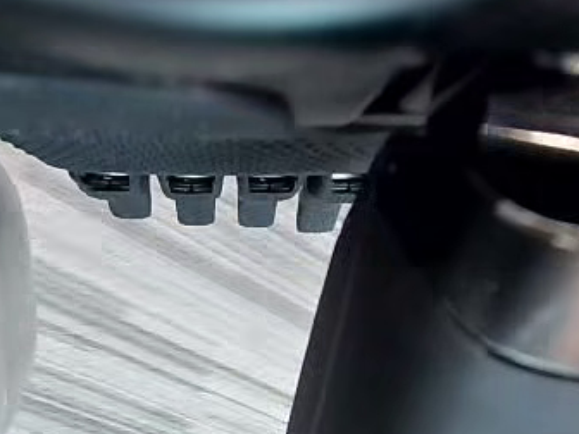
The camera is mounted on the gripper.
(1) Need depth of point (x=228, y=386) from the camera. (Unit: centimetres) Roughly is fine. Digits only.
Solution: 60
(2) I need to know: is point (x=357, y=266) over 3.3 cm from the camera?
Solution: yes
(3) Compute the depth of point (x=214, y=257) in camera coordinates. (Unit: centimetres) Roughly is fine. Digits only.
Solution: 60
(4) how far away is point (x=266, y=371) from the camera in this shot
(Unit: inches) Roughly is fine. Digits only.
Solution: 25
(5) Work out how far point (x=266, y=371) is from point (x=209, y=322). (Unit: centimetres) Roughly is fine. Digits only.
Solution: 10
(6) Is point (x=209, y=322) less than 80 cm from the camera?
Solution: yes
